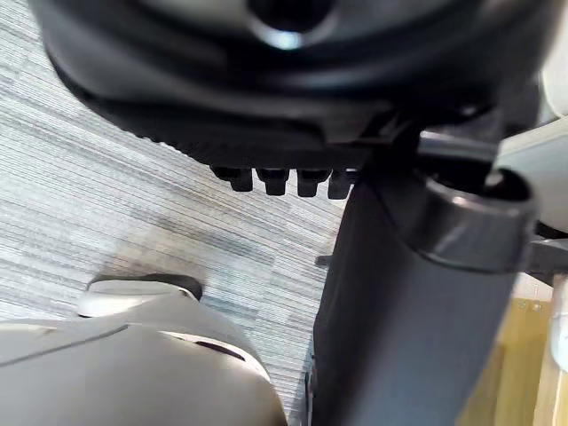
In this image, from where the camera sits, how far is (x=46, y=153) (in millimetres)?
441

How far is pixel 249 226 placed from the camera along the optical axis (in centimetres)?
55.7

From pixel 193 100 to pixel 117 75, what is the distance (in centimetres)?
1.2

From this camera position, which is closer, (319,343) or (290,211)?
(319,343)

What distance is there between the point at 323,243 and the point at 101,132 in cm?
48.2

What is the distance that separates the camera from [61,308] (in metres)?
0.440

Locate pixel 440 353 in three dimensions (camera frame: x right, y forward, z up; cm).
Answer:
(2.3, 4.1, -2.0)

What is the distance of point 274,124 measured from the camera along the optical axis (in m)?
0.048

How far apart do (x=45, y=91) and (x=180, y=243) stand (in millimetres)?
338

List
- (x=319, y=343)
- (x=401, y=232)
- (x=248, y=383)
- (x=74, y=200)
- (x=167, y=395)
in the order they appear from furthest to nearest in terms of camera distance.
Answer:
(x=74, y=200) → (x=248, y=383) → (x=167, y=395) → (x=319, y=343) → (x=401, y=232)

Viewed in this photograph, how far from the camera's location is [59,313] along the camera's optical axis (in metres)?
0.439

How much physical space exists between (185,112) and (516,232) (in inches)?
2.17

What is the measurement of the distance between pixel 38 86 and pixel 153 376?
0.593 m

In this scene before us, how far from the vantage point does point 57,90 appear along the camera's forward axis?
44.8 centimetres

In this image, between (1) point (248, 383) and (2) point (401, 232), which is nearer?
(2) point (401, 232)

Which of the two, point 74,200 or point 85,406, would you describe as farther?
point 74,200

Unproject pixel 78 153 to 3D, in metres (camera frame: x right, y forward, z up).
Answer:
(-0.373, 0.456, 0.126)

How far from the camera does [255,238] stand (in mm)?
560

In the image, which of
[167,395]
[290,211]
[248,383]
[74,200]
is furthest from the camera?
[290,211]

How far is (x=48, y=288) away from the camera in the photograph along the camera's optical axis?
435 millimetres

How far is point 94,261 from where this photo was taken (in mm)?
459

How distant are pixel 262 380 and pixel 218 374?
0.068ft

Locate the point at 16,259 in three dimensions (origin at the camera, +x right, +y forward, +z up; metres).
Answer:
(-0.450, 0.422, -0.052)
